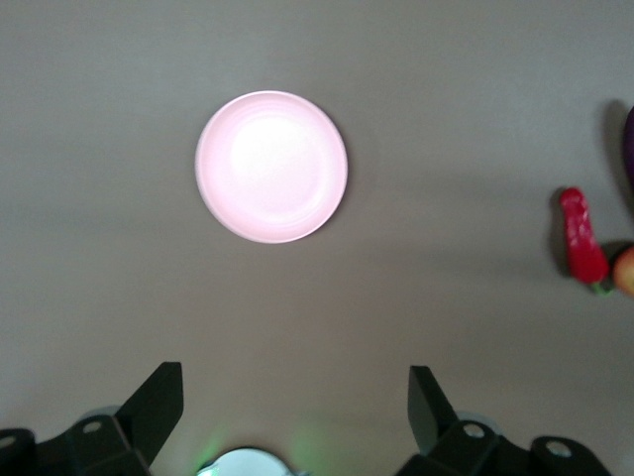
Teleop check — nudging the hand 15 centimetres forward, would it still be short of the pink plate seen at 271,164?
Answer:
Yes.
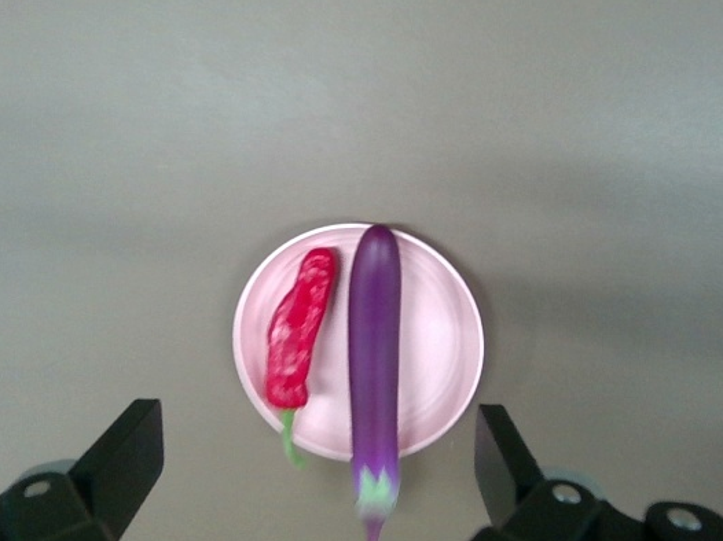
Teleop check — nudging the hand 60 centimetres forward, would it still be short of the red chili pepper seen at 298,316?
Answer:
No.
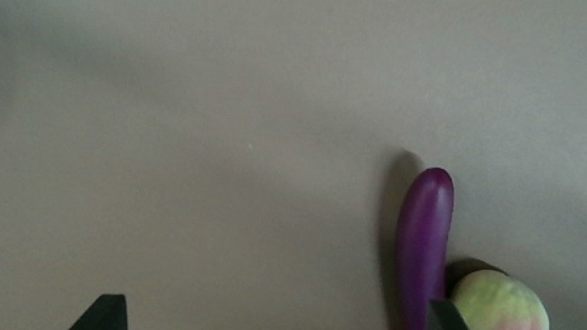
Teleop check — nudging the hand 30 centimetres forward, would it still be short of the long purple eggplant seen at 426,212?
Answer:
No.
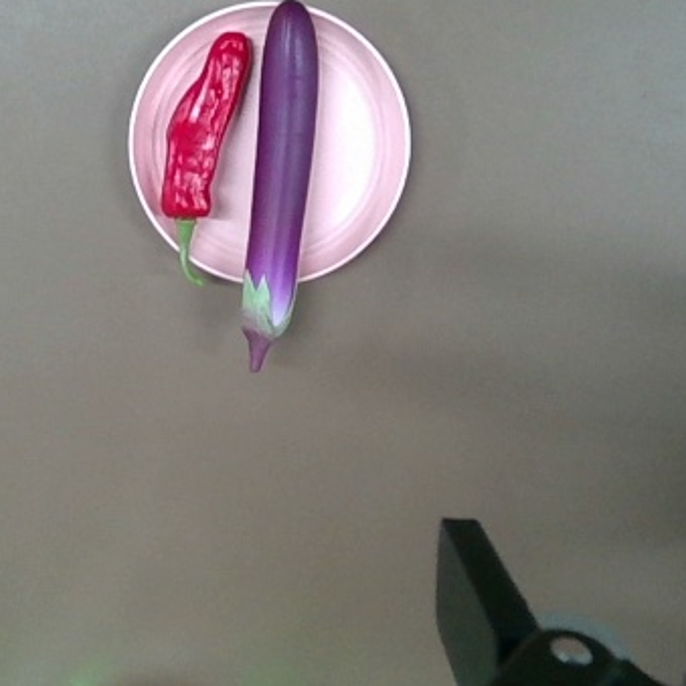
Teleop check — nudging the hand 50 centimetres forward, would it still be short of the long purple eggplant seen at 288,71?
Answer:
No.
